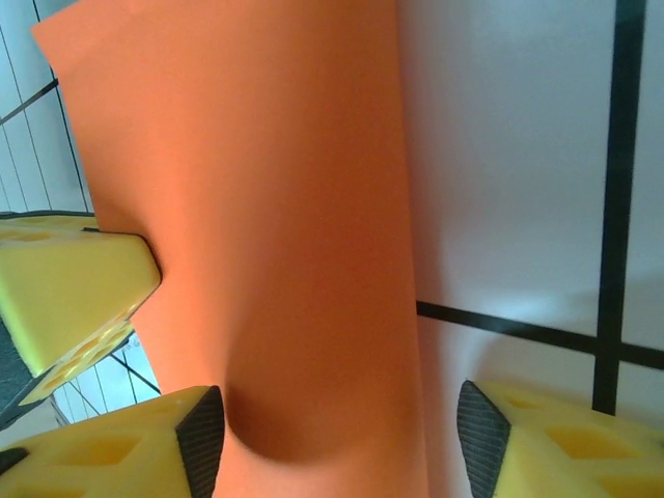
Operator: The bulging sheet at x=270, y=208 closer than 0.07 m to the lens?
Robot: no
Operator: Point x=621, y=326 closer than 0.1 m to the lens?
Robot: yes
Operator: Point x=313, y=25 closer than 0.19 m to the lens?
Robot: yes
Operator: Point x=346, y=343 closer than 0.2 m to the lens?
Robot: yes
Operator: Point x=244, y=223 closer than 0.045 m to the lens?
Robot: no
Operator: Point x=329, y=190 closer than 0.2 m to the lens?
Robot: yes
